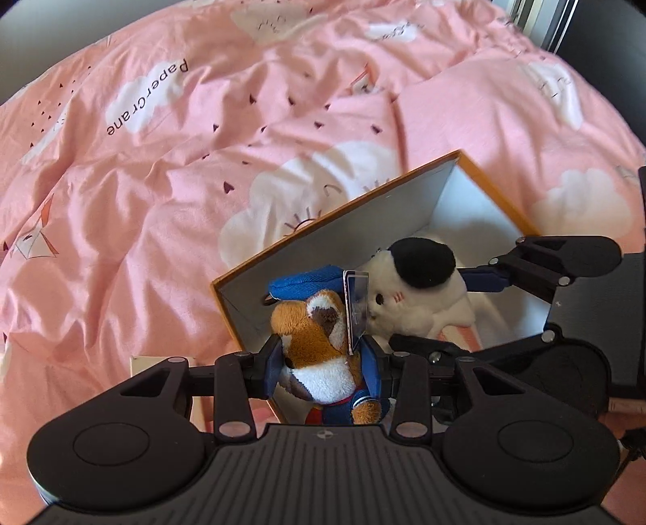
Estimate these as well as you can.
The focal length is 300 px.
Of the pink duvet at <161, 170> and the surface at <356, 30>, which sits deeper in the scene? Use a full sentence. Comparing how far the pink duvet at <161, 170> and the surface at <356, 30> are from the camera, the farther is the surface at <356, 30>.
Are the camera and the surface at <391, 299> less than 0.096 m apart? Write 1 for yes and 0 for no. 0
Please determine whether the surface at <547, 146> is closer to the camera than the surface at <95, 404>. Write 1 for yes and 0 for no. 0
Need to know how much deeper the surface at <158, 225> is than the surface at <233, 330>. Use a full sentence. From the camera, the surface at <158, 225> is more distant than the surface at <233, 330> by 0.098 m.
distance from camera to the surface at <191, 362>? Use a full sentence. The surface at <191, 362> has a depth from the camera of 0.233 m.
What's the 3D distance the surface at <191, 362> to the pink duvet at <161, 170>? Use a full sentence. The pink duvet at <161, 170> lies at a distance from the surface at <191, 362> of about 0.236 m.
